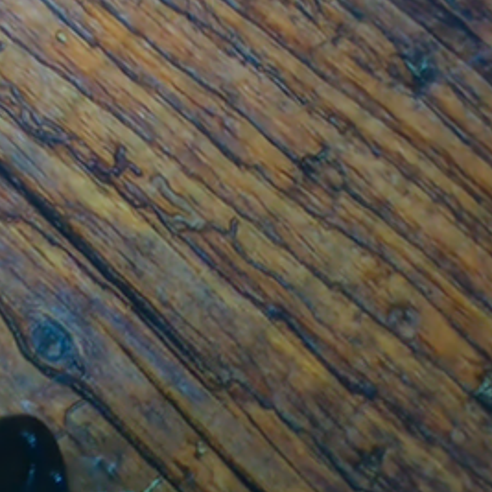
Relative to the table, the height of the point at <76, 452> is 0 centimetres.
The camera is 43 centimetres above the table.
